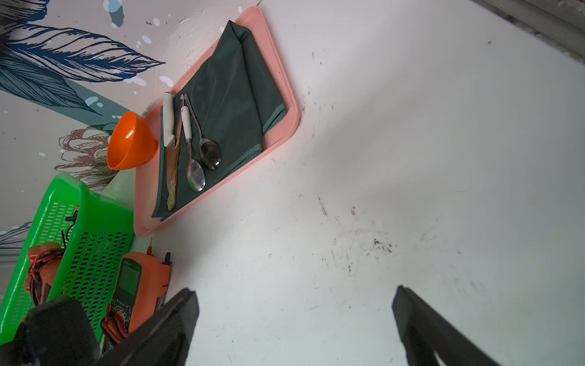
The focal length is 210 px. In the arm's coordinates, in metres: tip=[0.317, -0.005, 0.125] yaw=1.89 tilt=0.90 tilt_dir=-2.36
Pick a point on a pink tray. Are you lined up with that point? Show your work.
Pink tray: at (250, 19)
Where the gripper would land if lowered vertically: (356, 275)
Gap right in the image ≈ -0.143 m
Gap up in the image ≈ 0.380 m
Image right, in the arm's axes = (cos(yaw), sin(yaw)) = (cos(1.89), sin(1.89)) = (-0.314, 0.949)
Image up, in the arm's axes = (-sin(yaw), cos(yaw)) = (-0.949, -0.314)
Move = gap right × image right + gap up × image up = -0.143 × (-0.314, 0.949) + 0.380 × (-0.949, -0.314) = (-0.316, -0.255) m
Target = tip + move = (0.317, -0.005) + (-0.316, -0.255) = (0.001, -0.260) m
Distance to move = √((-0.316)² + (-0.255)²) = 0.406 m
Lined up (within 0.02 m)? 0.406 ≥ 0.02, so no
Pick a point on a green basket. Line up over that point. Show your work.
Green basket: at (102, 231)
Where the gripper would land if lowered vertically: (356, 275)
Gap right in the image ≈ -0.417 m
Gap up in the image ≈ 0.048 m
Image right, in the arm's axes = (cos(yaw), sin(yaw)) = (cos(1.89), sin(1.89)) = (-0.314, 0.949)
Image up, in the arm's axes = (-sin(yaw), cos(yaw)) = (-0.949, -0.314)
Move = gap right × image right + gap up × image up = -0.417 × (-0.314, 0.949) + 0.048 × (-0.949, -0.314) = (0.085, -0.411) m
Target = tip + move = (0.317, -0.005) + (0.085, -0.411) = (0.402, -0.416) m
Distance to move = √(0.085² + (-0.411)²) = 0.420 m
Lined up to begin with (within 0.02 m)? 0.420 ≥ 0.02, so no
